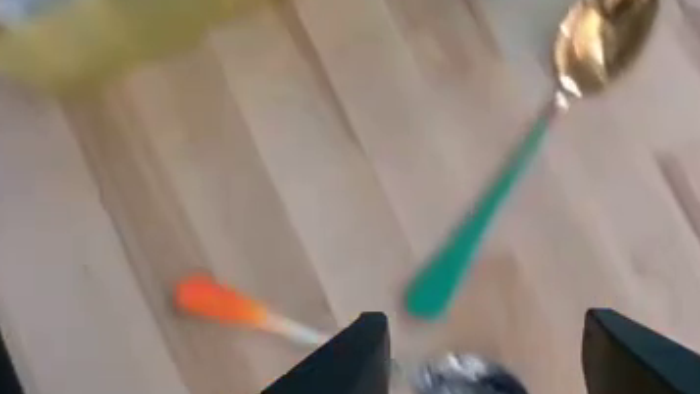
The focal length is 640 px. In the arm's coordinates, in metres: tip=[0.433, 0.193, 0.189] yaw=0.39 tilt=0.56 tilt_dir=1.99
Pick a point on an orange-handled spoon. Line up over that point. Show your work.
Orange-handled spoon: at (473, 393)
Where the gripper would land: (468, 360)
Gap right in the image ≈ 0.002 m
Gap up in the image ≈ -0.015 m
Image right, in the arm's axes = (cos(yaw), sin(yaw)) = (cos(0.39), sin(0.39)) = (0.925, 0.380)
Image up, in the arm's axes = (-sin(yaw), cos(yaw)) = (-0.380, 0.925)
Move = gap right × image right + gap up × image up = 0.002 × (0.925, 0.380) + (-0.015) × (-0.380, 0.925) = (0.008, -0.013) m
Target = tip + move = (0.433, 0.193) + (0.008, -0.013) = (0.441, 0.180) m
Length of the move = √(0.008² + (-0.013)²) = 0.015 m
Already lined up (within 0.02 m)? 0.015 < 0.02, so yes
